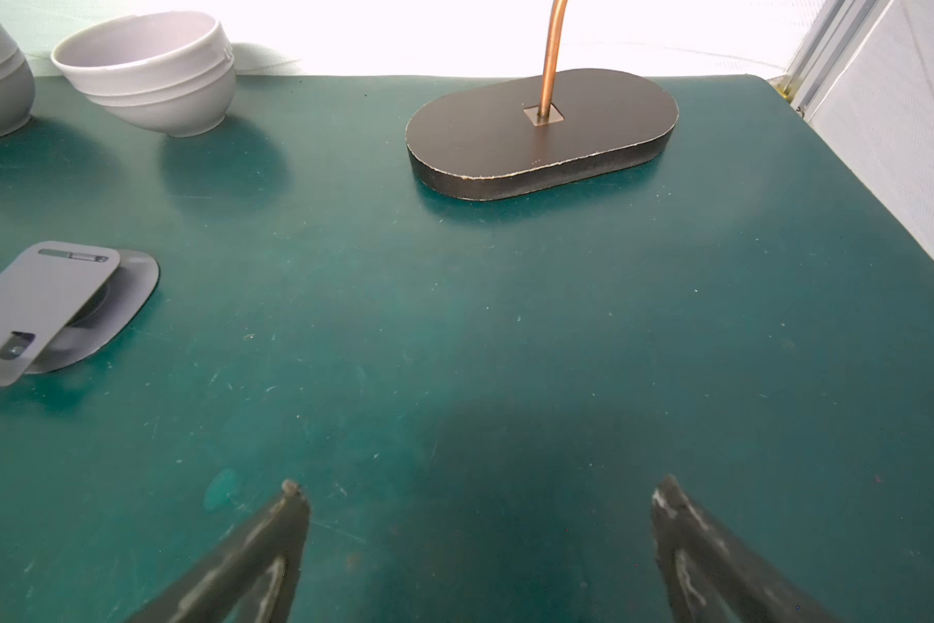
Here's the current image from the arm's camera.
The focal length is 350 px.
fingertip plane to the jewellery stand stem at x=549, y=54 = 23.0 cm
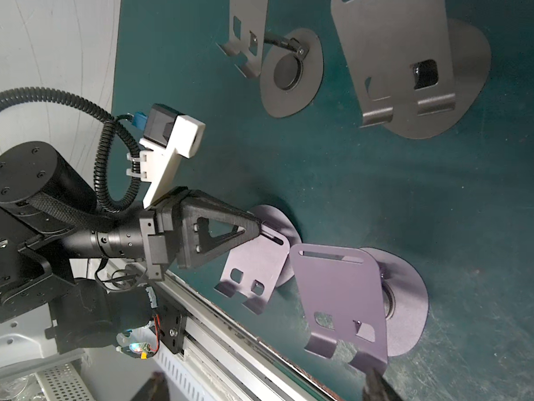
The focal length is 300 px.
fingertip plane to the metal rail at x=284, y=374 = 16.6 cm
